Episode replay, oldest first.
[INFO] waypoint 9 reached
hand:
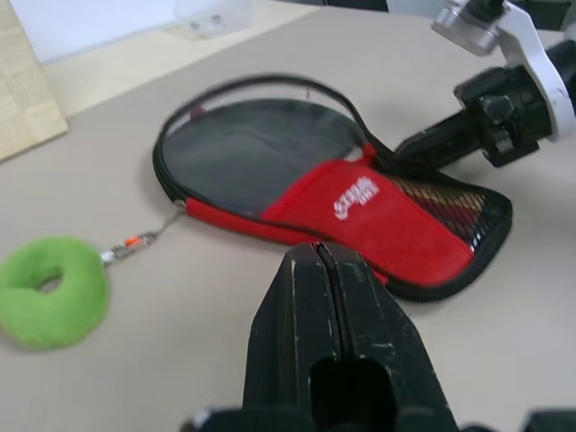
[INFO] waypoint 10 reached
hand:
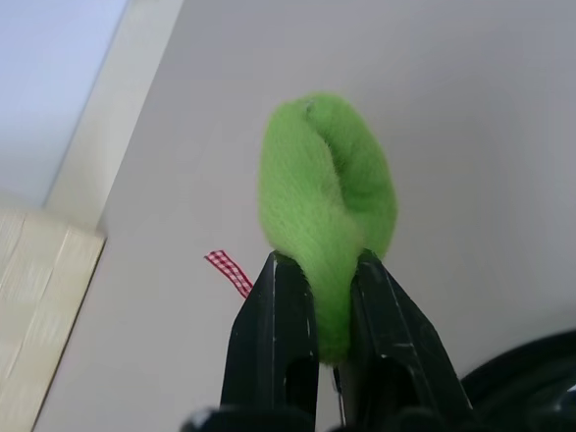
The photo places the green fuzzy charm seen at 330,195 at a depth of 8.2 cm.
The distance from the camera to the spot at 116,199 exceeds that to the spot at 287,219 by 29.3 cm.
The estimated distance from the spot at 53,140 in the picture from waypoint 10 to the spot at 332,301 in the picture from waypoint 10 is 56.1 cm.
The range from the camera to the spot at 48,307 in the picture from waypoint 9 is 20.4 cm.
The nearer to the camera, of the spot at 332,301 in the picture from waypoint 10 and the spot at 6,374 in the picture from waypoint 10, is the spot at 332,301 in the picture from waypoint 10.
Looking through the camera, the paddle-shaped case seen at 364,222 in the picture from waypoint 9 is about 23.4 cm away.
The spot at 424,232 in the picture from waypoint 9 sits 22.7 cm from the camera.
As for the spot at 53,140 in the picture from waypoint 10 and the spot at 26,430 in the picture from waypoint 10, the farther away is the spot at 53,140 in the picture from waypoint 10.
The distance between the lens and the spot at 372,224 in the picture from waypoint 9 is 23.3 cm.
